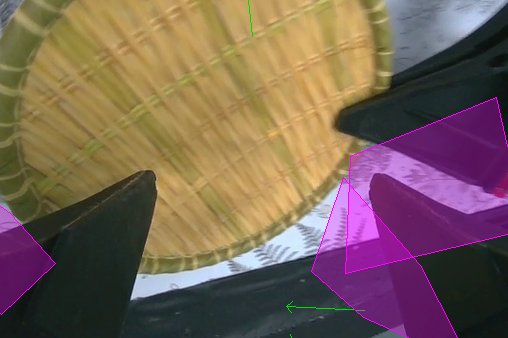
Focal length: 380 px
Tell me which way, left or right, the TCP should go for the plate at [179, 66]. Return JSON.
{"result": "left"}
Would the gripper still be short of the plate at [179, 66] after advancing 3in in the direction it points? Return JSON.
{"result": false}
